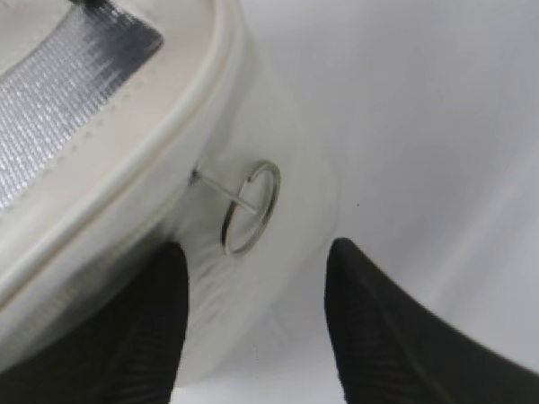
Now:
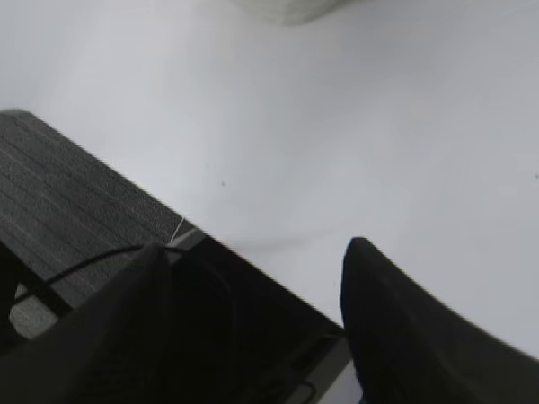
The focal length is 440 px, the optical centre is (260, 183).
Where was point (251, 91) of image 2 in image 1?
out of view
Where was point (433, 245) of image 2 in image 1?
out of view
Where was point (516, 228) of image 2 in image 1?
out of view
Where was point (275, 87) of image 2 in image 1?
out of view
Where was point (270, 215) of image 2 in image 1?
out of view
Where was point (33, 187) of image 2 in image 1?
out of view
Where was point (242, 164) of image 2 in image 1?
out of view
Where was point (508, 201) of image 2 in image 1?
out of view
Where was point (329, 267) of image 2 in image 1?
out of view
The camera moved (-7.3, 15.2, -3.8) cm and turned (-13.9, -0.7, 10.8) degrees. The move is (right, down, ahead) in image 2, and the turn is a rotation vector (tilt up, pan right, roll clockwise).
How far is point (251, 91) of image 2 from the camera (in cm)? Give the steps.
Same point in image 1: out of view, so can't triangulate
Estimated depth ~ 28.2 cm
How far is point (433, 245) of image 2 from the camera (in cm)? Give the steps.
Same point in image 1: out of view, so can't triangulate
Estimated depth ~ 23.8 cm
